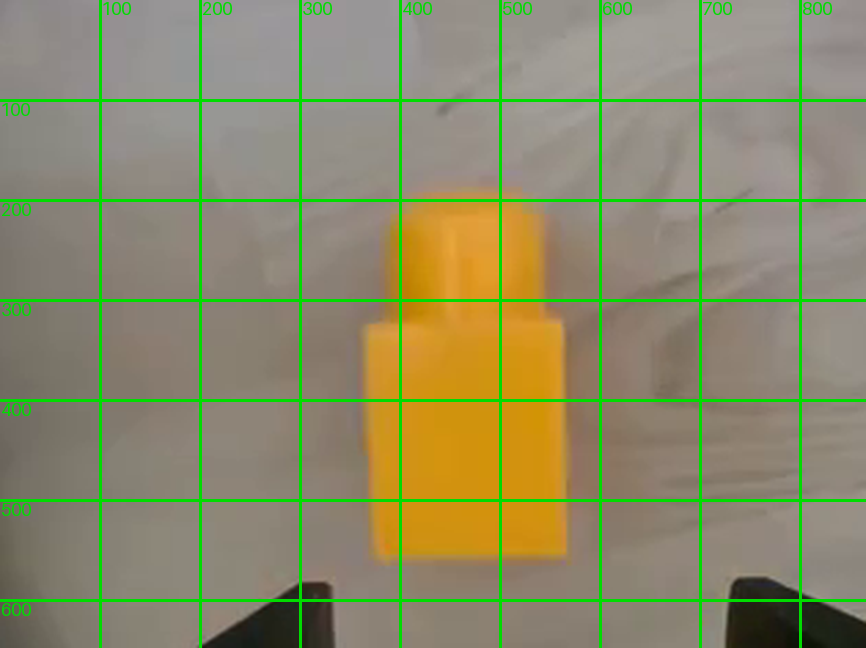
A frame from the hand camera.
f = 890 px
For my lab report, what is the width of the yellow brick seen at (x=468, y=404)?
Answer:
32 mm
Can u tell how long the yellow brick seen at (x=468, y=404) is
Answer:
62 mm
